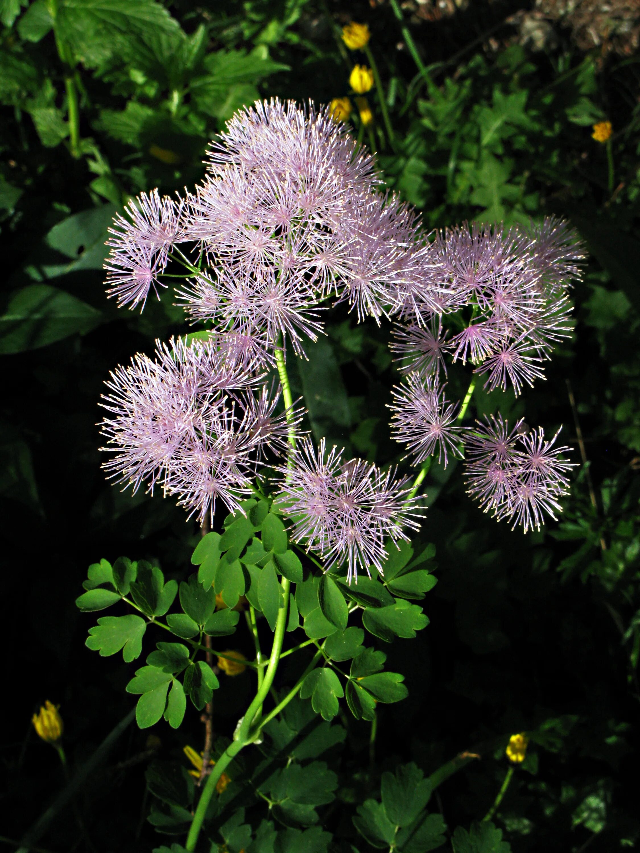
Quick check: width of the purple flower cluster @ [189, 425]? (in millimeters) approximately 64 millimeters
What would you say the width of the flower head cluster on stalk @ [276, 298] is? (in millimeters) approximately 157 millimeters
